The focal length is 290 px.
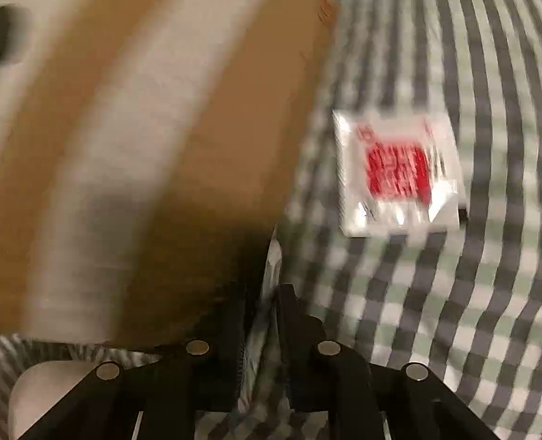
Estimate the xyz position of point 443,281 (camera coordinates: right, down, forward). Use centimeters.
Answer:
(6.8, 2.4, 9.9)

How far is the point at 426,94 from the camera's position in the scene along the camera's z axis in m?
0.111

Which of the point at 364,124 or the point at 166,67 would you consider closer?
the point at 166,67

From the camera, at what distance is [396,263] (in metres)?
0.111

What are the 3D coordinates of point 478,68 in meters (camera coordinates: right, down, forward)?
(0.099, -0.071, 0.098)

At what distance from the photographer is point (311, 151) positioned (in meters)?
0.144

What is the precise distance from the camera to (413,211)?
0.109 metres

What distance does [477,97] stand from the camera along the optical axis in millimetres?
98

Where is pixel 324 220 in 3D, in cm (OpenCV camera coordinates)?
(2.5, 0.0, 13.3)

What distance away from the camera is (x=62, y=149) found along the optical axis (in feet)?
0.205

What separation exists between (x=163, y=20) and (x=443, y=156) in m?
0.118

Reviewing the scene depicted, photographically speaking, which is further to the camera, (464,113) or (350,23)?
(350,23)

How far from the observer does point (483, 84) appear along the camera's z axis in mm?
96

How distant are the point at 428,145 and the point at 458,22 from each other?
0.279 feet

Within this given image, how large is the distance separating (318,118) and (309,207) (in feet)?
0.158

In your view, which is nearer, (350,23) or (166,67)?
(166,67)

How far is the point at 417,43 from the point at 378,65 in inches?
1.08

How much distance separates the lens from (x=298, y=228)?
139mm

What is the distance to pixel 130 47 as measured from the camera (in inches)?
2.66

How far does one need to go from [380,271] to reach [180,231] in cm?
8.1
